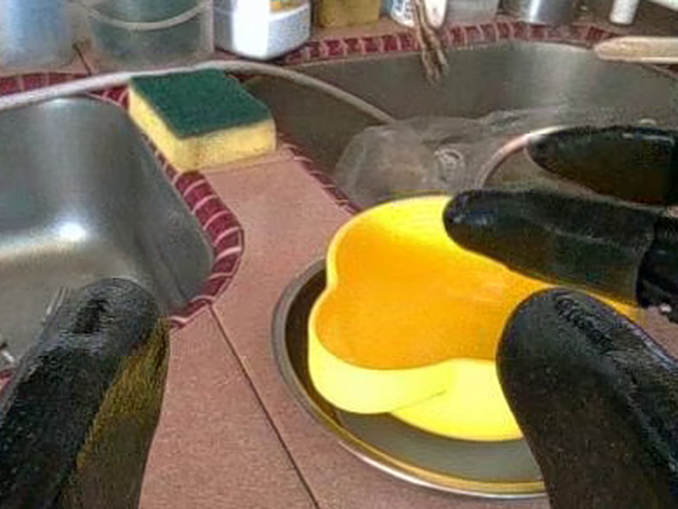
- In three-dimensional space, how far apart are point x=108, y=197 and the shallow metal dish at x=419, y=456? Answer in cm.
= 39.6
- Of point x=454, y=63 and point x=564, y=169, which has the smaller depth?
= point x=564, y=169
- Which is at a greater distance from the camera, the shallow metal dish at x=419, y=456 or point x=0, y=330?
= point x=0, y=330
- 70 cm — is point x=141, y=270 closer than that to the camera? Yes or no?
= Yes.
